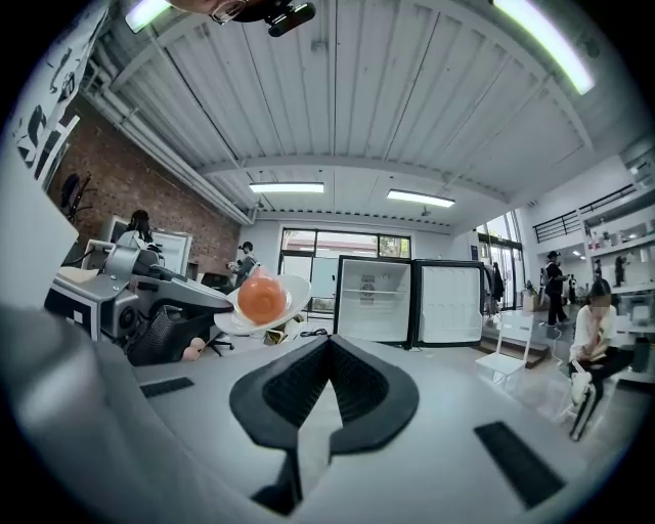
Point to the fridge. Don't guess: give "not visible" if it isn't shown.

(375, 298)

